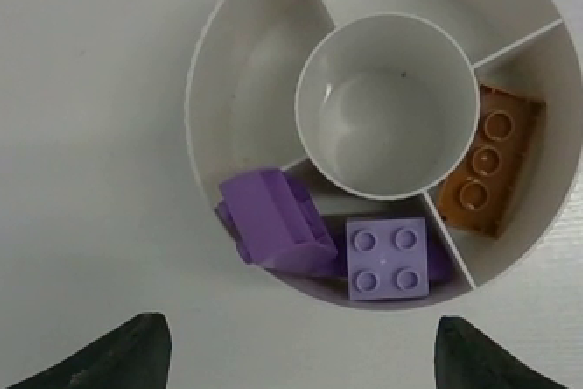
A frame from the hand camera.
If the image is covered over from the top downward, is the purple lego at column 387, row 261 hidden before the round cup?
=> no
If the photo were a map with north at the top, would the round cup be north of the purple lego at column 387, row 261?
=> yes
